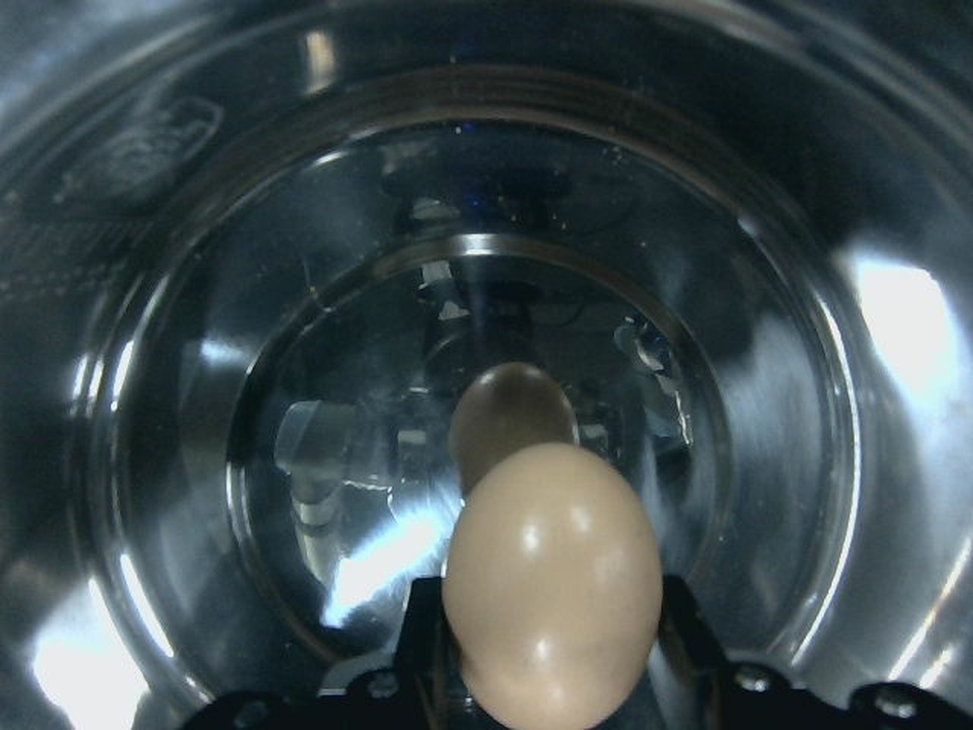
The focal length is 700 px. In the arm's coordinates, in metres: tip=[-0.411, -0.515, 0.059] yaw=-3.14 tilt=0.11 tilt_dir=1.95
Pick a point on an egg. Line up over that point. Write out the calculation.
Egg: at (552, 584)
Going straight down, the gripper lands at: (545, 619)
Error right in the image ≈ -0.002 m
Error up in the image ≈ 0.025 m
Image right, in the arm's axes = (cos(yaw), sin(yaw)) = (cos(-3.14), sin(-3.14)) = (-1.000, -0.002)
Image up, in the arm's axes = (-sin(yaw), cos(yaw)) = (0.002, -1.000)
Move = error right × image right + error up × image up = -0.002 × (-1.000, -0.002) + 0.025 × (0.002, -1.000) = (0.002, -0.025) m
New position = tip + move = (-0.411, -0.515) + (0.002, -0.025) = (-0.409, -0.540) m
Distance to move = √(0.002² + (-0.025)²) = 0.025 m
Lined up to begin with (within 0.02 m)? 0.025 ≥ 0.02, so no
